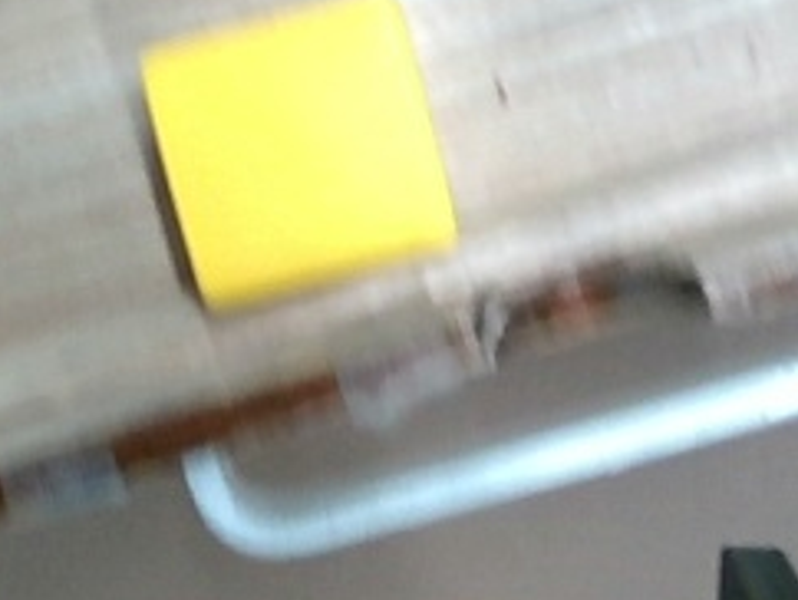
Q: Is the yellow block at <295, 146> to the right of the handle or to the left of it, in the image?
A: Left.
Q: Up or down: where is the yellow block at <295, 146> in the image relative to the handle?
A: Up.
Q: Is the yellow block at <295, 146> too wide to go between the gripper's fingers at their full opening of 2 centimetres?
A: Yes.
